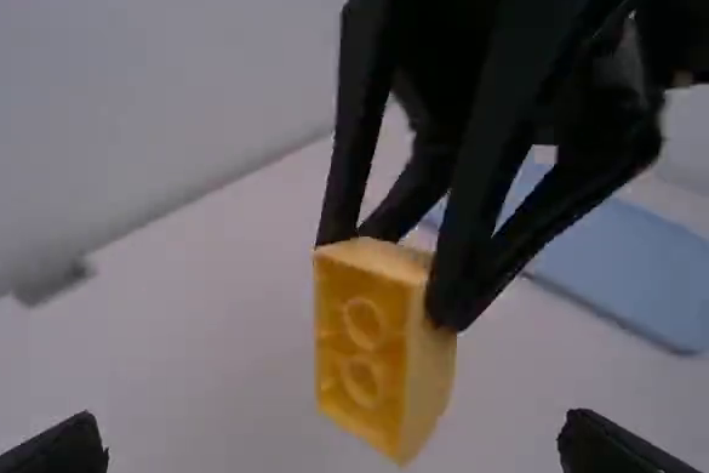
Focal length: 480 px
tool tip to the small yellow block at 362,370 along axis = 2.0 cm
